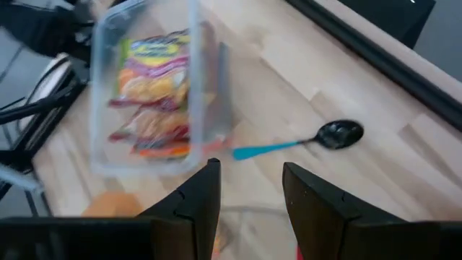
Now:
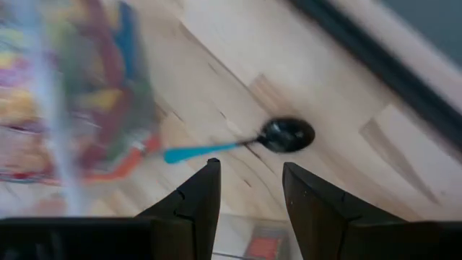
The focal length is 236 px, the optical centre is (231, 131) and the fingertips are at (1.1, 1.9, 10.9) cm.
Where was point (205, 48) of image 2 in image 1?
[277, 74]
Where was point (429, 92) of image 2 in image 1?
[455, 103]
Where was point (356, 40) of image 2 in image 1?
[391, 66]
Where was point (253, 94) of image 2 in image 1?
[313, 106]
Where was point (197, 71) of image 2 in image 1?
[270, 89]
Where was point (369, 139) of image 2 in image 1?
[406, 140]
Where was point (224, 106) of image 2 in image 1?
[289, 115]
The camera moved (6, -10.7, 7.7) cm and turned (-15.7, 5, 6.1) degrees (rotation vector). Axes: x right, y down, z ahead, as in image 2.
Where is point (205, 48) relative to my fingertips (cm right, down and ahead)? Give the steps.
Same point in image 1: (277, 74)
Lens distortion: small
Without the rotation = (277, 74) rotated by (15.7, -5, -6.1) degrees = (249, -4)
Shift in y = -4 − 48 = -52 px
Pixels from centre = -4 − 131 = -135 px
Depth = (focal length × move down − pixels from centre × move ahead) ÷ shift = (236 × (-10.7) − (-135) × 7.7) ÷ (-52) = (-2525.2 − (-1039.5)) ÷ (-52) = -1485.7 ÷ (-52) = 28.6 cm
Right of the camera = (x − centre x) × depth ÷ focal length = (205 − 231) × 28.6 ÷ 236 = -3.2 cm
Down from the camera = (y − centre y) × depth ÷ focal length = (48 − 131) × 28.6 ÷ 236 = -10.1 cm
From the fingertips = (right, down, depth) − fingertips = (-3.2, -10.1, 28.6) − (1.1, 1.9, 10.9) = (-4.3, -12.0, 17.7) cm
If I closed now, would that point be between the fingertips? no
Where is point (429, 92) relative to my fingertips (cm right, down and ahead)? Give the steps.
Same point in image 1: (455, 103)
Lens distortion: small
Without the rotation = (455, 103) rotated by (15.7, -5, -6.1) degrees = (428, 15)
Shift in y = 15 − 92 = -77 px
Pixels from centre = 15 − 131 = -116 px
Depth = (focal length × move down − pixels from centre × move ahead) ÷ shift = (236 × (-10.7) − (-116) × 7.7) ÷ (-77) = (-2525.2 − (-893.2)) ÷ (-77) = -1632 ÷ (-77) = 21.2 cm
Right of the camera ≈ 18.1 cm
Down from the camera ≈ -3.6 cm
From the fingertips = (right, down, depth) − fingertips = (18.1, -3.6, 21.2) − (1.1, 1.9, 10.9) = (17.0, -5.5, 10.3) cm
If I closed now, would that point be between the fingertips? no
